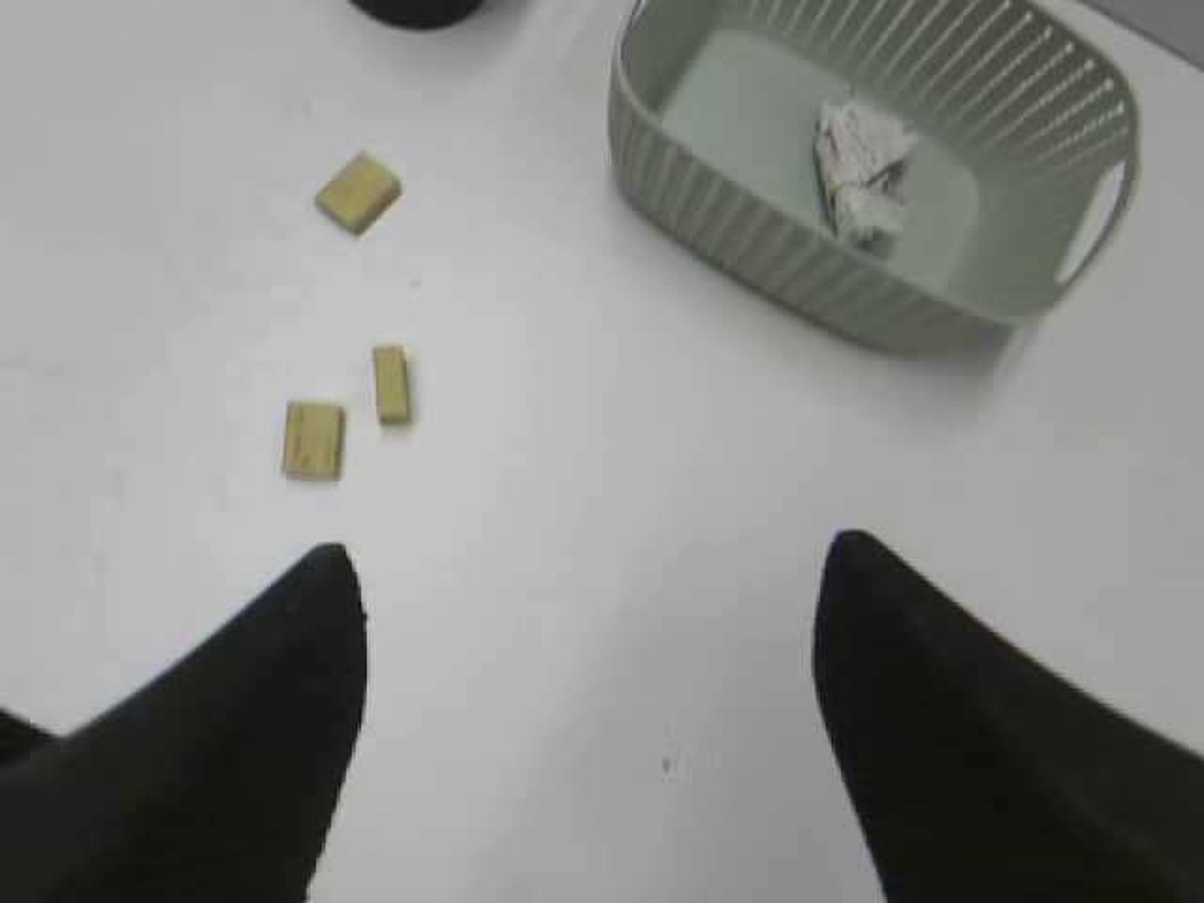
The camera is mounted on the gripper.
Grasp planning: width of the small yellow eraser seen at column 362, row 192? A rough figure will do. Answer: 0.03 metres
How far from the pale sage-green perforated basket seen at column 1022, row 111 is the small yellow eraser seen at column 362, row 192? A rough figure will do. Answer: 0.30 metres
